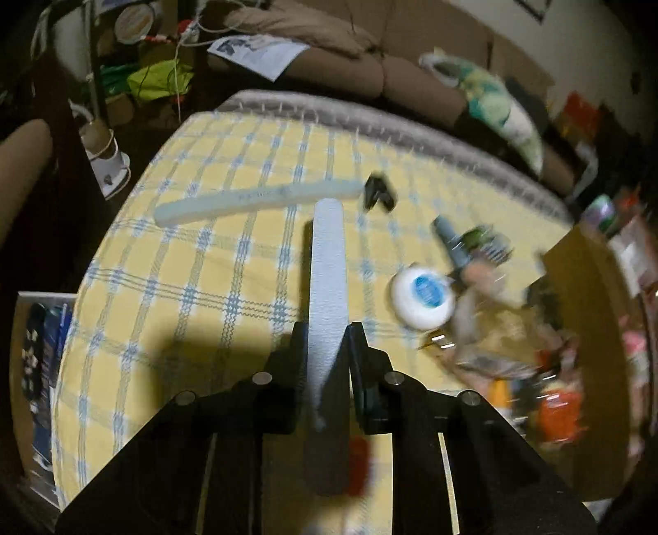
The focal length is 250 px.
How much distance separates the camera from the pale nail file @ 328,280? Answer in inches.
5.3
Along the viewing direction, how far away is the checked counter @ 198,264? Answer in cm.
14.9
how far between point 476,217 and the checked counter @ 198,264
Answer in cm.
28.2
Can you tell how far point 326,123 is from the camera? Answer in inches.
11.2
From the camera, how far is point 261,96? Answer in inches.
11.7
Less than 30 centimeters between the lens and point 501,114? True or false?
False
